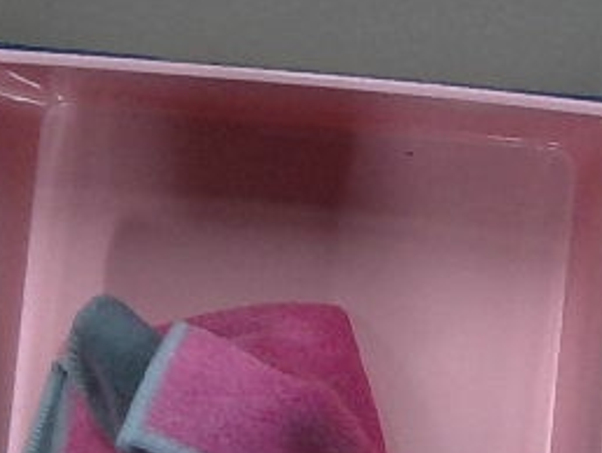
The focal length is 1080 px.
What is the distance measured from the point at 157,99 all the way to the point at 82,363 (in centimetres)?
10.4

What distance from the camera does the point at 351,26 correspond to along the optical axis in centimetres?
44.3

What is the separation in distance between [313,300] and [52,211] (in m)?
0.12

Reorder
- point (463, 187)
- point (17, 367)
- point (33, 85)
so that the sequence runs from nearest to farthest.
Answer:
point (33, 85), point (463, 187), point (17, 367)

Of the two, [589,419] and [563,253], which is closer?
[589,419]

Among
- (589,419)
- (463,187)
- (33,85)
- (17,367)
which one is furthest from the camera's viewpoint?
(17,367)

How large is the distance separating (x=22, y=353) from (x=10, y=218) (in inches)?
2.36

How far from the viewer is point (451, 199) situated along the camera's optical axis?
438mm

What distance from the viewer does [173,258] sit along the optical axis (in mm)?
456

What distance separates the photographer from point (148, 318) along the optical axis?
1.504 ft

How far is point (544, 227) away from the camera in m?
0.43

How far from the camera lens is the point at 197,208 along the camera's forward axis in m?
0.45

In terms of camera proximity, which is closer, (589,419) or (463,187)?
(589,419)

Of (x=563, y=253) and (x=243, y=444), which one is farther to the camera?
(x=563, y=253)

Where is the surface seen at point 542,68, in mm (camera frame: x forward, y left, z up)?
(433, -99, 64)

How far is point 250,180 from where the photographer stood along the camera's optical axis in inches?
17.70

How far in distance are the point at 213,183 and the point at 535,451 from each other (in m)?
0.17

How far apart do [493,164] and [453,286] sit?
52 mm

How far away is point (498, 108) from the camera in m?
0.34

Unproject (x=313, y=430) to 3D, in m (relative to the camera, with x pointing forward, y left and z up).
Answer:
(0.390, -0.005, -0.072)

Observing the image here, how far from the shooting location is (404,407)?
445 millimetres

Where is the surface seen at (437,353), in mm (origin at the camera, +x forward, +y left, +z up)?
(442, -56, -52)

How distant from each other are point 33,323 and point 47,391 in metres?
0.03
